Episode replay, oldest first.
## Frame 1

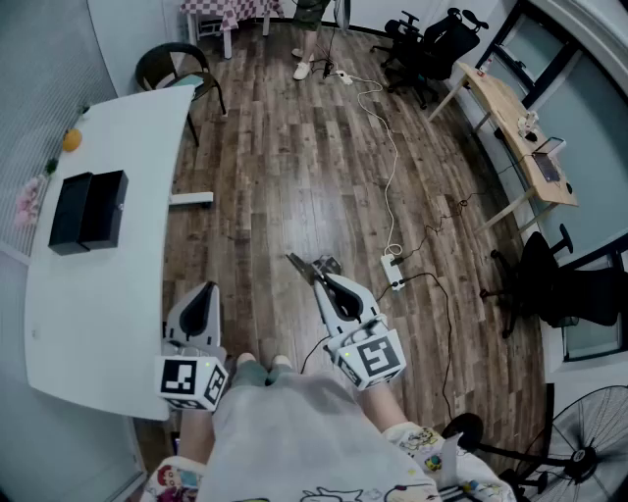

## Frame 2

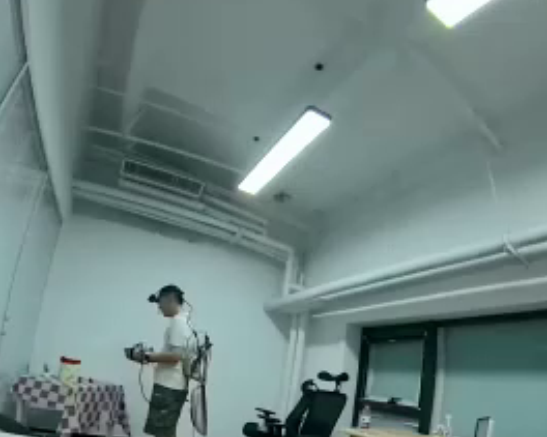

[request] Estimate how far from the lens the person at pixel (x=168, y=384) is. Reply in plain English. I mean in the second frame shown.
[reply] From where the picture was taken, the person at pixel (x=168, y=384) is about 1.99 m away.
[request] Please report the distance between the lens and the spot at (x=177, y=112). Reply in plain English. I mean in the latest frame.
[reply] The spot at (x=177, y=112) sits 3.43 m from the camera.
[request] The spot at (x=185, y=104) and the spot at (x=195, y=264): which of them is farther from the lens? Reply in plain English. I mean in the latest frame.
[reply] Of the spot at (x=185, y=104) and the spot at (x=195, y=264), the camera is farther from the spot at (x=195, y=264).
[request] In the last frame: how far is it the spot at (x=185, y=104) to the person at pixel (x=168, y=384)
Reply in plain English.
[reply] The vector from the spot at (x=185, y=104) to the person at pixel (x=168, y=384) has a length of 2.80 m.
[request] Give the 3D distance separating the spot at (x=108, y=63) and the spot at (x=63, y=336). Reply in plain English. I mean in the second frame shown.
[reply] A string stretched from the spot at (x=108, y=63) to the spot at (x=63, y=336) would measure 2.94 m.
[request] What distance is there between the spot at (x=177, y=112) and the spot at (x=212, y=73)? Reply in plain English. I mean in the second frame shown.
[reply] distance from the spot at (x=177, y=112) to the spot at (x=212, y=73) is roughly 0.66 m
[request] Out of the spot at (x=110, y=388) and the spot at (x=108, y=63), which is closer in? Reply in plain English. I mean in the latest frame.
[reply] Between the spot at (x=110, y=388) and the spot at (x=108, y=63), the one that comes first in depth is the spot at (x=110, y=388).
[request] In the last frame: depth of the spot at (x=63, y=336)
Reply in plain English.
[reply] As far as I can tell, the spot at (x=63, y=336) is 2.87 m from the camera.
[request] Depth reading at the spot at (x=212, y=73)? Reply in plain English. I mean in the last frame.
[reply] The range from the camera to the spot at (x=212, y=73) is 3.02 m.
